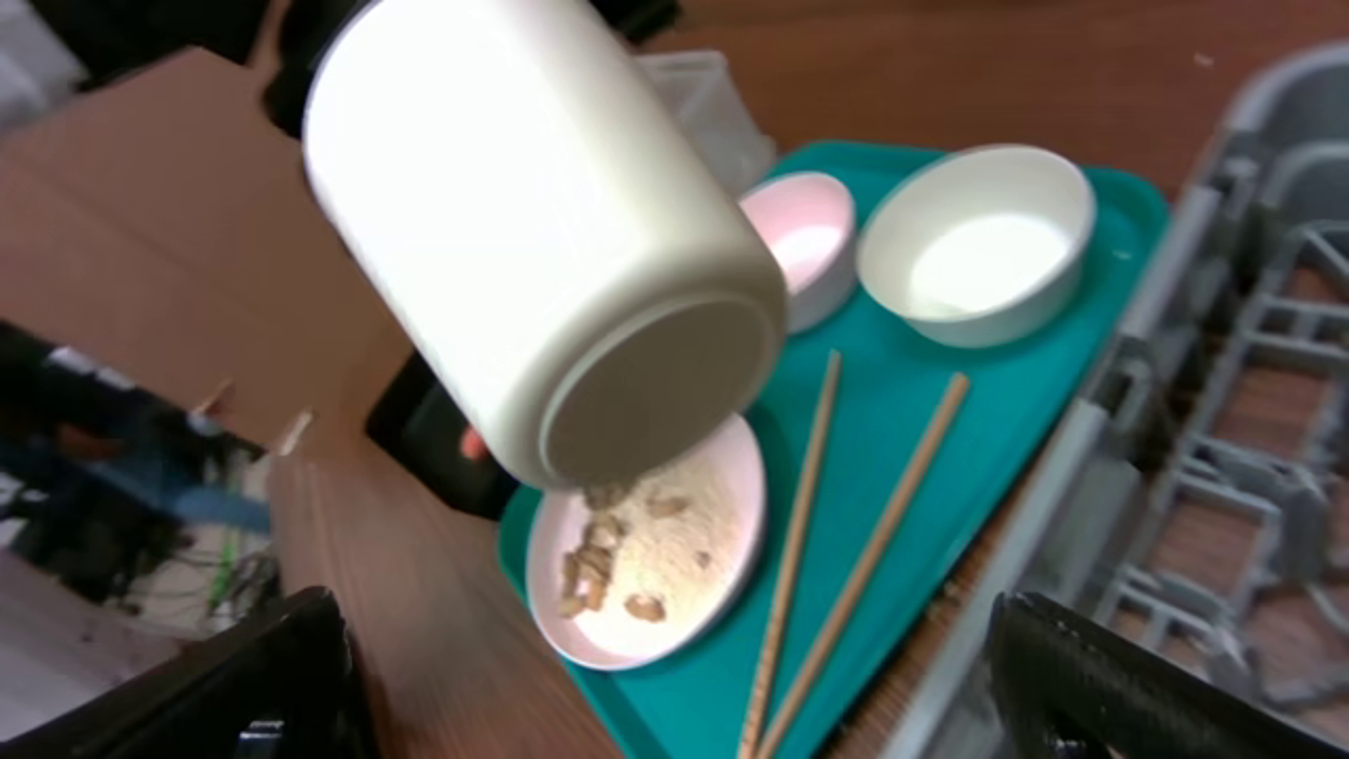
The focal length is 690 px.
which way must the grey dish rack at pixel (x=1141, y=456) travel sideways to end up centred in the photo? Left
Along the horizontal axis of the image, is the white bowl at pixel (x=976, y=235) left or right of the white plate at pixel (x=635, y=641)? Right
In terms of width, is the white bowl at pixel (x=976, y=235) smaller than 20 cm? Yes
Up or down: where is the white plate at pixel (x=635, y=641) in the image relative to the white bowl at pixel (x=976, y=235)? Down
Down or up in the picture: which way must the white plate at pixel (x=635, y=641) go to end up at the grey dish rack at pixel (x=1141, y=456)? Up
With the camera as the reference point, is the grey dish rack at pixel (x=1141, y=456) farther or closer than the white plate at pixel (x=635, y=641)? Closer
